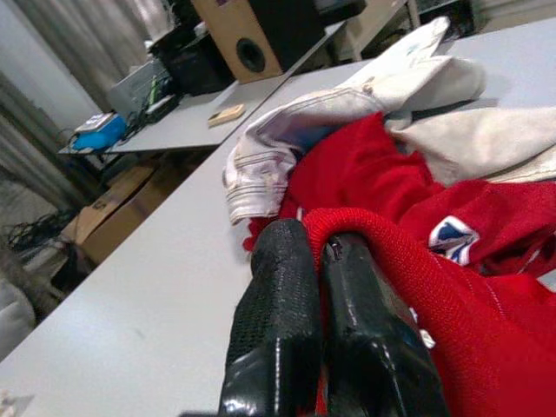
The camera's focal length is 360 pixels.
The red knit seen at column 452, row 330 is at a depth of 8cm.
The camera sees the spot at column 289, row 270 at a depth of 7cm.
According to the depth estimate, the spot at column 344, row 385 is 6cm from the camera.
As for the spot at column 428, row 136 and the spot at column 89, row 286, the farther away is the spot at column 89, row 286.
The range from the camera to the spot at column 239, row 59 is 105cm.
